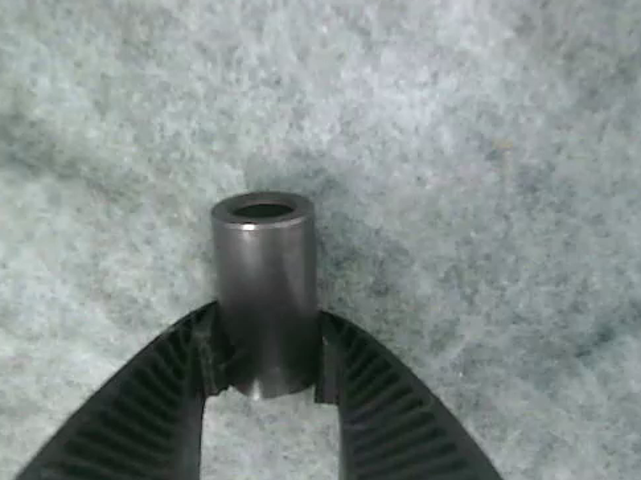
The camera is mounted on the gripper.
Measured from the camera, the sleeve is 102mm away.
End to end, the sleeve spans about 38mm.
The physical width of the sleeve comes out to 18mm.
